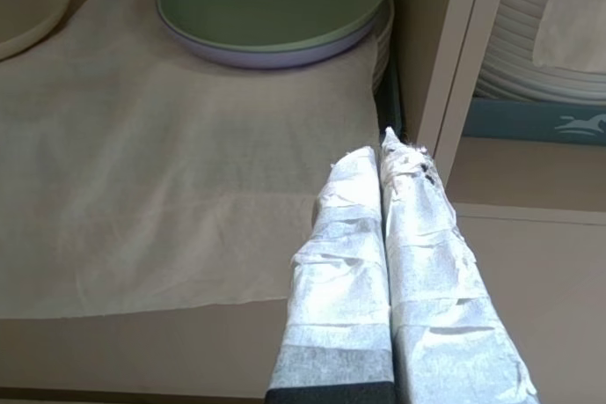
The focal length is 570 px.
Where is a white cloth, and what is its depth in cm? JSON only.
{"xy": [81, 179], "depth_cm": 43.7}
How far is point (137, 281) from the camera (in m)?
0.463
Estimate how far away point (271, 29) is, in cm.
44.4
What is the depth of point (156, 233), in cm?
44.5
